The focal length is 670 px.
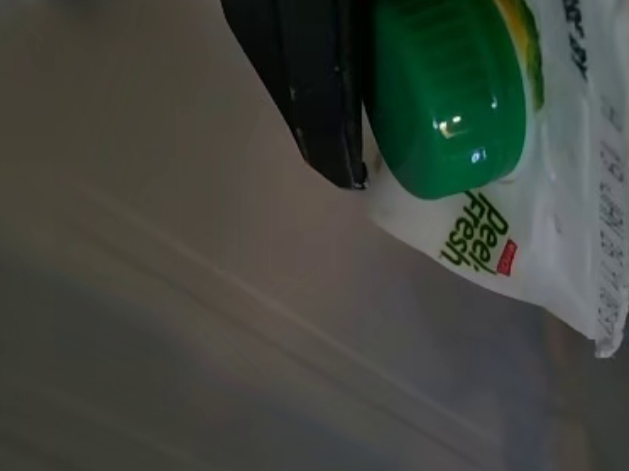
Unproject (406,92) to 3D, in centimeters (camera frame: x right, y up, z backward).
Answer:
(1.0, 1.6, -7.4)

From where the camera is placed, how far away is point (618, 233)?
0.229ft

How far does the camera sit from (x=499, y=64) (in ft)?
0.233

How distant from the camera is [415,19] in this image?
71 mm

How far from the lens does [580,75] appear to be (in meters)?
0.063

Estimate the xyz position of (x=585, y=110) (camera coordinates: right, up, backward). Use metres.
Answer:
(0.027, 0.012, -0.065)

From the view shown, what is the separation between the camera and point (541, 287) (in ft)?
0.296

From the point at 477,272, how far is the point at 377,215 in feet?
0.059

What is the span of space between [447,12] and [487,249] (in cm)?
3.7

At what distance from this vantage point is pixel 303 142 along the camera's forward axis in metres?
0.088

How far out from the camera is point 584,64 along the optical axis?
0.062 meters

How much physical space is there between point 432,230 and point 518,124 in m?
0.031

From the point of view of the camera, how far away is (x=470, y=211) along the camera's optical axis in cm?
9.4

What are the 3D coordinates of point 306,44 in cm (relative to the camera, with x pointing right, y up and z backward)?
(-0.1, 2.0, -7.4)

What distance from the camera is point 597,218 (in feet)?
0.236
